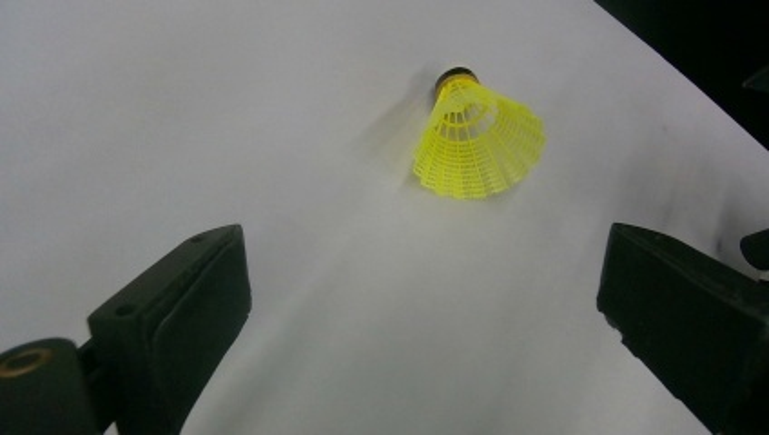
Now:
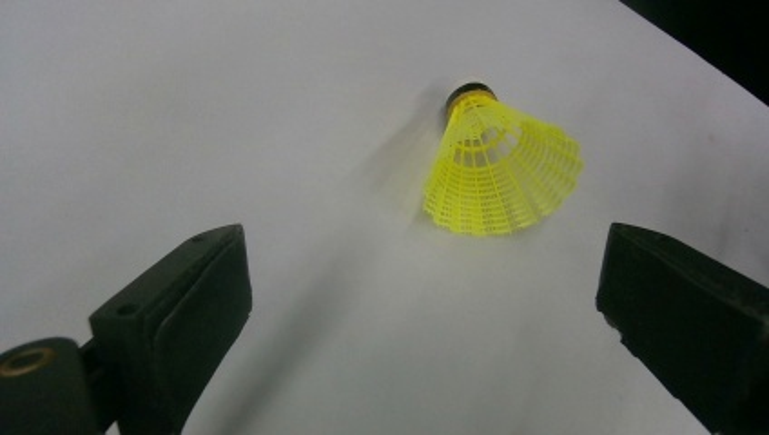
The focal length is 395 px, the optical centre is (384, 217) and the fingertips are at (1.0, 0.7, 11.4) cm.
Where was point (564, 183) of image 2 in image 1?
[531, 155]
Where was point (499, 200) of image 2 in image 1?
[477, 169]
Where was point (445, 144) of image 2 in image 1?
[433, 119]
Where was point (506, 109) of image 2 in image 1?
[487, 92]
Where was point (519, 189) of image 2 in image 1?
[494, 160]
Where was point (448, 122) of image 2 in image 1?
[437, 100]
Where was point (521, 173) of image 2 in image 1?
[496, 146]
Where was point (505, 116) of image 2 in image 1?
[485, 98]
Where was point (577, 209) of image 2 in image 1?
[543, 181]
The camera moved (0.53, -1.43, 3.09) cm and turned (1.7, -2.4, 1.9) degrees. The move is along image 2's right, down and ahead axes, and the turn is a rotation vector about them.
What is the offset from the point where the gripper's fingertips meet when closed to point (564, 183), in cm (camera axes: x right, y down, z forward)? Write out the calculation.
In image 1: (531, 155)
Lens distortion: small
Without the rotation = (531, 155) rotated by (-1.7, 2.4, -1.9) degrees = (547, 161)
Disparity in y = 161 - 183 = -22 px
Pixels from centre = 161 - 217 = -56 px
Depth = (focal length * move down - pixels from centre * move ahead) / disparity = (395 * (-1.43) - (-56) * 3.09) / (-22) = (-564.85 - (-173.04)) / (-22) = -391.81 / (-22) = 17.8 cm
Right of the camera = (x - centre x) * depth / focal length = (564 - 384) * 17.8 / 395 = 8.1 cm
Down from the camera = (y - centre y) * depth / focal length = (183 - 217) * 17.8 / 395 = -1.5 cm
Offset = (right, down, depth) - fingertips = (8.1, -1.5, 17.8) - (1.0, 0.7, 11.4) = (7.1, -2.2, 6.4) cm
Would the fingertips close on that exact spot? no
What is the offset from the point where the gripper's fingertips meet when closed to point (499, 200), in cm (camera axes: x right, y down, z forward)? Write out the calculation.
In image 1: (477, 169)
Lens distortion: small
Without the rotation = (477, 169) rotated by (-1.7, 2.4, -1.9) degrees = (493, 177)
Disparity in y = 177 - 200 = -23 px
Pixels from centre = 177 - 217 = -40 px
Depth = (focal length * move down - pixels from centre * move ahead) / disparity = (395 * (-1.43) - (-40) * 3.09) / (-23) = (-564.85 - (-123.6)) / (-23) = -441.25 / (-23) = 19.2 cm
Right of the camera = (x - centre x) * depth / focal length = (499 - 384) * 19.2 / 395 = 5.6 cm
Down from the camera = (y - centre y) * depth / focal length = (200 - 217) * 19.2 / 395 = -0.8 cm
Offset = (right, down, depth) - fingertips = (5.6, -0.8, 19.2) - (1.0, 0.7, 11.4) = (4.6, -1.5, 7.8) cm
Would the fingertips close on that exact spot? no
